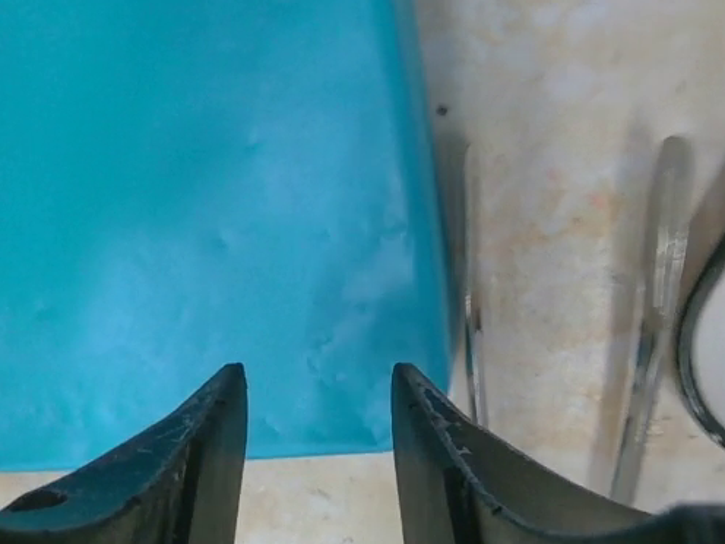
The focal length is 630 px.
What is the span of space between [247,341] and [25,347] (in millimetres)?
81

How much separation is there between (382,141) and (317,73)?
24 millimetres

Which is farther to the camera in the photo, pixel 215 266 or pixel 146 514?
pixel 215 266

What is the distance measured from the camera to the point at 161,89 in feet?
0.579

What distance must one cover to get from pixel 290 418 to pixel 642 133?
5.84 inches

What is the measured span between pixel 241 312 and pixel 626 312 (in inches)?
5.30

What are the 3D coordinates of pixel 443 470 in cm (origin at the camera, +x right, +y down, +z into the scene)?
(1.1, 2.7, 8.5)

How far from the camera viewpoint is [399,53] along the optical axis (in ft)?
0.545

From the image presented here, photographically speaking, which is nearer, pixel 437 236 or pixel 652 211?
pixel 437 236

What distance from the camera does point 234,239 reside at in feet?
0.592

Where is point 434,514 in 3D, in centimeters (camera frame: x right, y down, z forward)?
(1.0, 3.3, 8.5)

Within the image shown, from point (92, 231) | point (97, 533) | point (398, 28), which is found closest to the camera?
point (97, 533)

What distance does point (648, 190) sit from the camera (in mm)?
217

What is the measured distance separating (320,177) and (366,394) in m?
0.062

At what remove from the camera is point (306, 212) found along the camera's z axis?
17.4 centimetres

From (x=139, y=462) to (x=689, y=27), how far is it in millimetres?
209

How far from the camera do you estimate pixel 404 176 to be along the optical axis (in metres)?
0.168

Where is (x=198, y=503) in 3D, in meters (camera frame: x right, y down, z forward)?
(-0.022, 0.031, 0.084)

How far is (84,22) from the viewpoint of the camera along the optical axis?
0.583ft

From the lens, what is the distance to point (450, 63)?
8.79 inches

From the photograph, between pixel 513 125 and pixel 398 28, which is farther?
pixel 513 125

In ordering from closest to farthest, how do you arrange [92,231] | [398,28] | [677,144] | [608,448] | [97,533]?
[97,533], [398,28], [92,231], [677,144], [608,448]

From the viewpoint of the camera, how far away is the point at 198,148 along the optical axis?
177 millimetres
